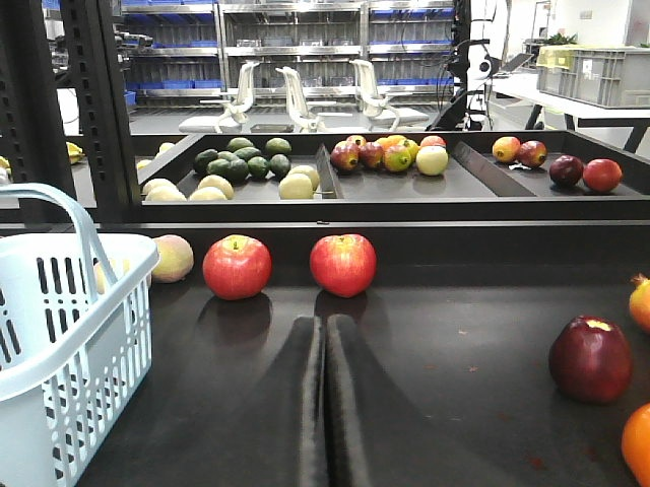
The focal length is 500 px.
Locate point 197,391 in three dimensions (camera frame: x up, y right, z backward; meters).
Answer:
(-0.175, -0.132, -0.545)

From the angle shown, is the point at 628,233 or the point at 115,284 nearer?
the point at 115,284

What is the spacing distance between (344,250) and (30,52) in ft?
1.926

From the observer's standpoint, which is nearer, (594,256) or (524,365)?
(524,365)

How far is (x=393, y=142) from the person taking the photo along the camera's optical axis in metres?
1.463

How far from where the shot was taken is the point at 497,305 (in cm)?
71.1

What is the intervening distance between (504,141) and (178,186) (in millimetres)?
906

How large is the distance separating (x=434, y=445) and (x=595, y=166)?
124.8cm

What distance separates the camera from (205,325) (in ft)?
2.204

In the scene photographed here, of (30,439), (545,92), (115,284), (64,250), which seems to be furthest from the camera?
(545,92)

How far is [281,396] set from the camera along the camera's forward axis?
0.080m

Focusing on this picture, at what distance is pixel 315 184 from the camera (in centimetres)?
113.5

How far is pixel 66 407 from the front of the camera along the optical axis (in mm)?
399

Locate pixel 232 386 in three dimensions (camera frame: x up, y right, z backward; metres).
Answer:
(-0.172, -0.097, -0.552)

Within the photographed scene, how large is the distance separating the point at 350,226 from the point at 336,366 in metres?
0.726

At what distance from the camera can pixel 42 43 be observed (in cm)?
81.7

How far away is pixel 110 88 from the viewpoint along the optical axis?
2.669 ft

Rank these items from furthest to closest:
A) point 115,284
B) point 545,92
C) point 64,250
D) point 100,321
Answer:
1. point 545,92
2. point 64,250
3. point 115,284
4. point 100,321

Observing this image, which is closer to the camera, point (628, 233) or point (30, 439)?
point (30, 439)

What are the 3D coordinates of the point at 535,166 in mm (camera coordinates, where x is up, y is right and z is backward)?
(173, 598, -1401)

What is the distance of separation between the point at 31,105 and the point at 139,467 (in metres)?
0.631

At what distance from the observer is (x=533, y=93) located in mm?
2545

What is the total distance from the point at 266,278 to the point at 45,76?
499 millimetres
